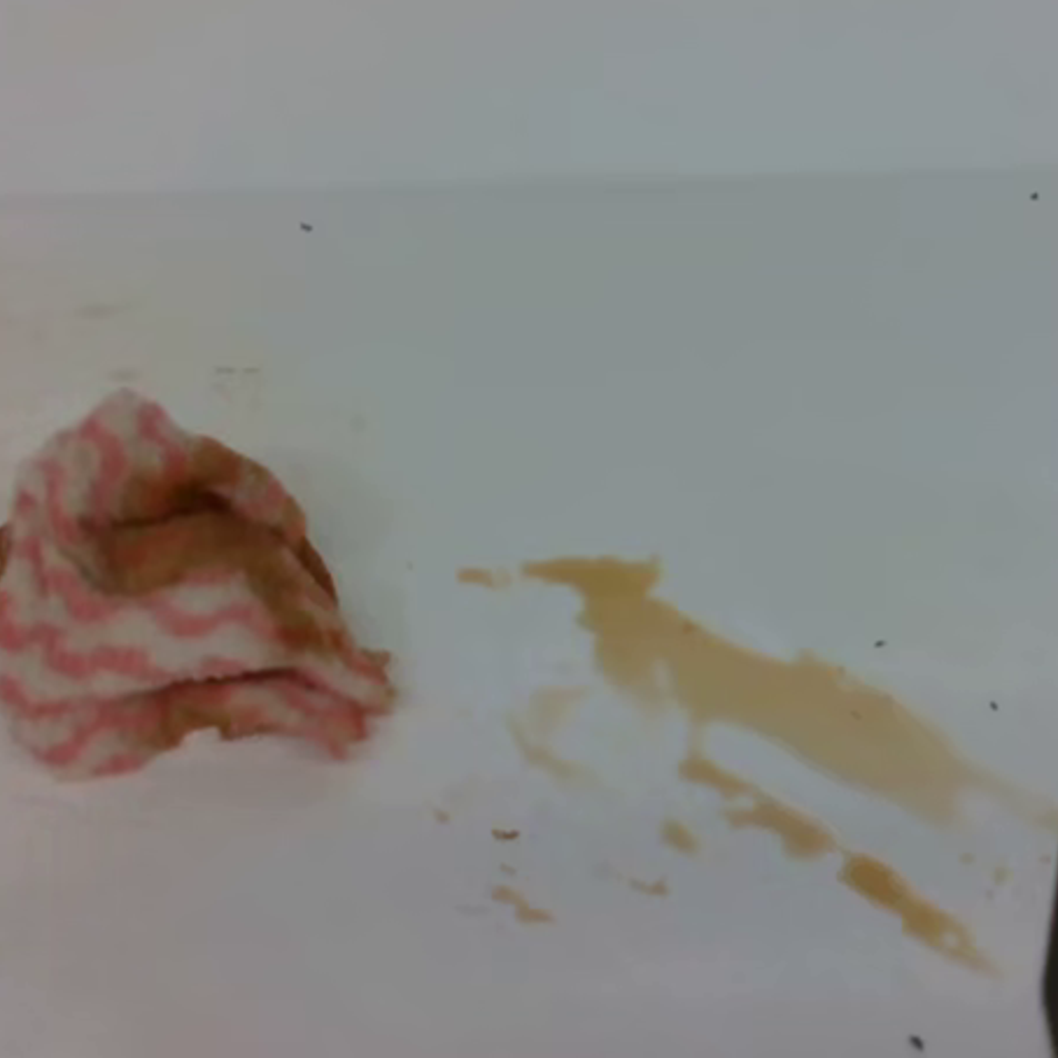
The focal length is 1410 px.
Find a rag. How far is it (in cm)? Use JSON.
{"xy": [147, 593], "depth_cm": 36.3}
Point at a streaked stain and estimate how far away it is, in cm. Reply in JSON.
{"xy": [770, 695], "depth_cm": 41.2}
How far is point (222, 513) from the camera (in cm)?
39.6
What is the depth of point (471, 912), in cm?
34.4
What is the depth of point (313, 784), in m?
0.371
